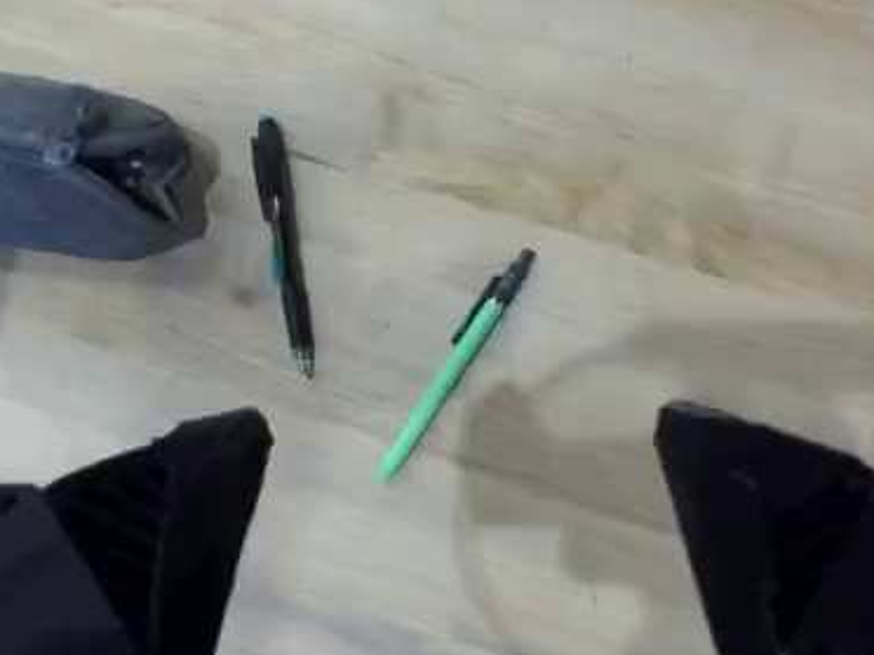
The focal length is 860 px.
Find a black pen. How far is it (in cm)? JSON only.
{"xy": [271, 160], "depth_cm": 46.7}
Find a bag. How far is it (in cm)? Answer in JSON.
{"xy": [1, 158], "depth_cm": 41.3}
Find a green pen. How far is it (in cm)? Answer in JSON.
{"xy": [501, 289], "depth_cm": 45.2}
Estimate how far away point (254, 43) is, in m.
0.48
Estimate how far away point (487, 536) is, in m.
0.46
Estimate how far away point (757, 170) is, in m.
0.44
